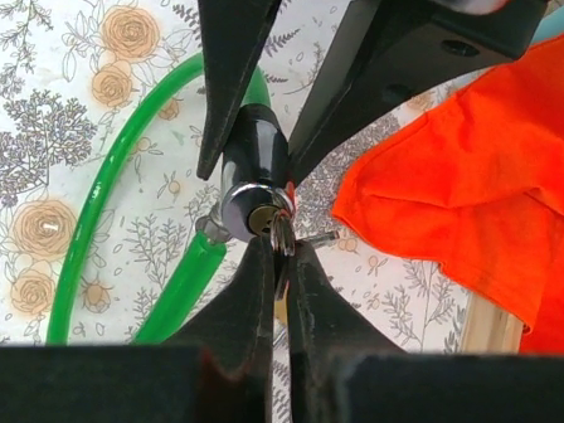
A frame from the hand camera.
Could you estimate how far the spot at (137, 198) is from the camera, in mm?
Estimated at 378 mm.
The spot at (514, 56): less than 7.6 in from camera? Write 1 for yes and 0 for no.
1
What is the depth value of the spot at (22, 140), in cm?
That's 35.3 cm.
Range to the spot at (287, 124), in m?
Roughly 0.418 m from the viewpoint.
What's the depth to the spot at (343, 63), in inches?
6.0 in from the camera.
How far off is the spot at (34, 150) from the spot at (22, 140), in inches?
It's about 0.4 in.
